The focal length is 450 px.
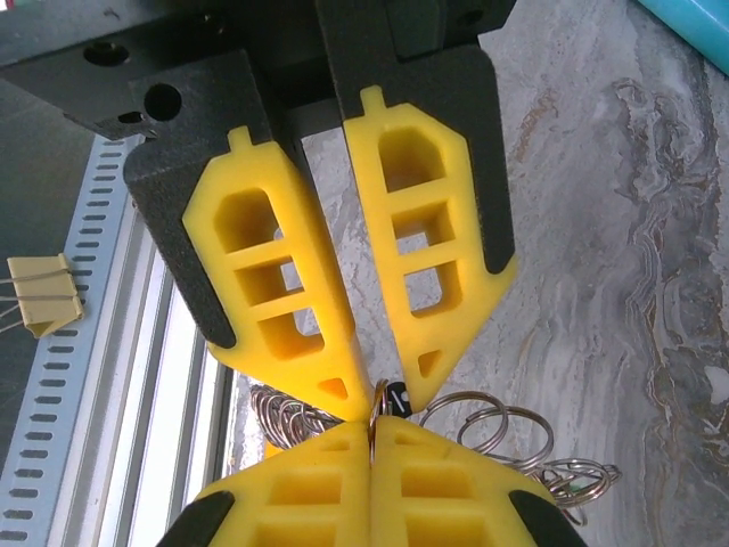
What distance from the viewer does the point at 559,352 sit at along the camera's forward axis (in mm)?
271

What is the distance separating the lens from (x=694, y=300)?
0.275 m

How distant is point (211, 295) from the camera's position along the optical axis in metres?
0.082

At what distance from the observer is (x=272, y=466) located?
0.072 metres

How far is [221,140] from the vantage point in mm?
74

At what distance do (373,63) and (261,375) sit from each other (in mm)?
60

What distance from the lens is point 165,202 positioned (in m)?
0.076

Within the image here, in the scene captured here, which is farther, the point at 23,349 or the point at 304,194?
the point at 23,349

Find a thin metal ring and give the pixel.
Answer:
(382, 394)

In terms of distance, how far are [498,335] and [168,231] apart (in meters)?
0.236

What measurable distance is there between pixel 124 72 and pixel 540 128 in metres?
0.311

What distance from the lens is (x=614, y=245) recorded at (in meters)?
0.291

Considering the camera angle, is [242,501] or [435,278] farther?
[435,278]

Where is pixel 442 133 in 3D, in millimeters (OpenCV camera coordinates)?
(13, -24, 75)

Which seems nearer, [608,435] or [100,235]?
[608,435]

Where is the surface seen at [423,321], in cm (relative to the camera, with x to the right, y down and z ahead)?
(1.1, 0.9, 8.6)

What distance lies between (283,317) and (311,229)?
0.85 inches

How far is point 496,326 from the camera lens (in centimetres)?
27.9
